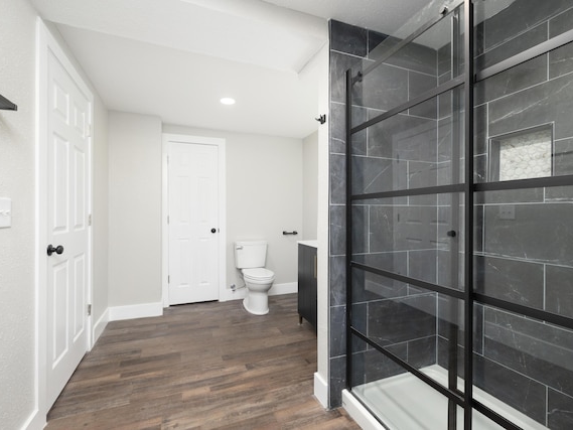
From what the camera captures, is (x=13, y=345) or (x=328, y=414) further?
(x=328, y=414)

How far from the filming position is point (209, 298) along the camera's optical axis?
11.8 ft

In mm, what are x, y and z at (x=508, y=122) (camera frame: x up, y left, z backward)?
(422, -1009, -1257)

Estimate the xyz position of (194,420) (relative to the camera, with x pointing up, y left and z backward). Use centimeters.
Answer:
(-115, 52, -154)

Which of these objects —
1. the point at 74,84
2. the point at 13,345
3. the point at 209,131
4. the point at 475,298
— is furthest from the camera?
the point at 209,131

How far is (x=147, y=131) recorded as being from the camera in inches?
120

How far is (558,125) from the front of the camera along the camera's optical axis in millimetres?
1122

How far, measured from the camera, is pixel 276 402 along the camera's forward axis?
170 cm

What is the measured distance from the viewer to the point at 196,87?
7.92 feet

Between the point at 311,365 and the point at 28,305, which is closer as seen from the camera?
the point at 28,305

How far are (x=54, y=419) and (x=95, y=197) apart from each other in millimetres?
1645

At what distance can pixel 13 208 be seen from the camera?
1243 mm

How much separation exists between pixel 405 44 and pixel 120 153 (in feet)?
9.41

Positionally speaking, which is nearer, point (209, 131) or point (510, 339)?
point (510, 339)

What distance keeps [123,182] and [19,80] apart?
1791 millimetres

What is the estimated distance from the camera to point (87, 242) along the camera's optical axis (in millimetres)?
2244

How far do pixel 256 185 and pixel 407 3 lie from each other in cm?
269

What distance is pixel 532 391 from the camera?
4.27ft

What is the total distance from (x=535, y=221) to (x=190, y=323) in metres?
2.92

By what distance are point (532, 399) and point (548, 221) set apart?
2.82 ft

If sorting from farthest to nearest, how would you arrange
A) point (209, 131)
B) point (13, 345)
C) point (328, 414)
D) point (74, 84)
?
point (209, 131) > point (74, 84) > point (328, 414) > point (13, 345)

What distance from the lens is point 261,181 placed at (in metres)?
3.87

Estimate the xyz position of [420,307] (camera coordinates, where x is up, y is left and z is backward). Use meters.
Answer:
(-0.49, -0.71, -1.47)
